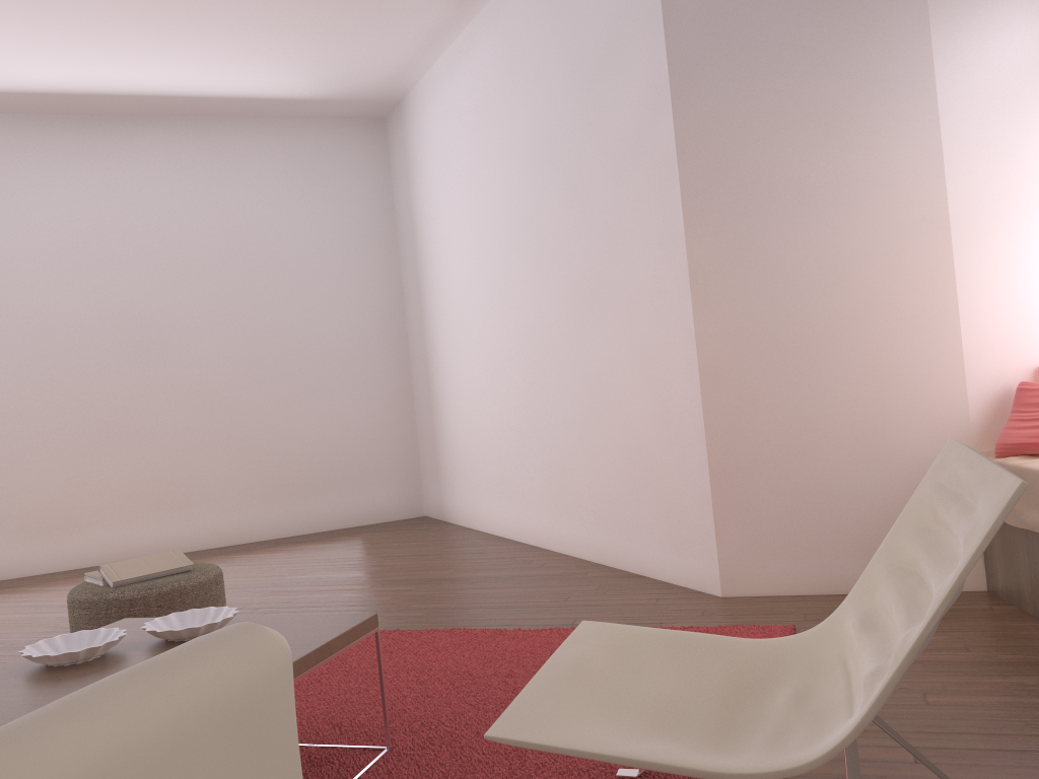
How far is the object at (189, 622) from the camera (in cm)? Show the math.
Edge pixels: (142, 628), (238, 610)
Physical size ≈ 26.2 cm
Size in pixels = √((238 - 142)² + (628 - 610)²) = 98 px
Focal length ≈ 900 px
Depth = focal length · physical size / size in pixels = 900 · 26.2 / 98 = 240.6 cm
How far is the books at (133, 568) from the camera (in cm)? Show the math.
Edge pixels: (85, 580), (189, 559)
Physical size ≈ 44.5 cm
Size in pixels = √((189 - 85)² + (580 - 559)²) = 106 px
Depth = focal length · physical size / size in pixels = 900 · 44.5 / 106 = 377.8 cm
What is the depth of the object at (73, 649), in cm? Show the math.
Edge pixels: (20, 654), (126, 634)
Physical size ≈ 27.5 cm
Size in pixels = √((126 - 20)² + (654 - 634)²) = 108 px
Depth = focal length · physical size / size in pixels = 900 · 27.5 / 108 = 229.2 cm
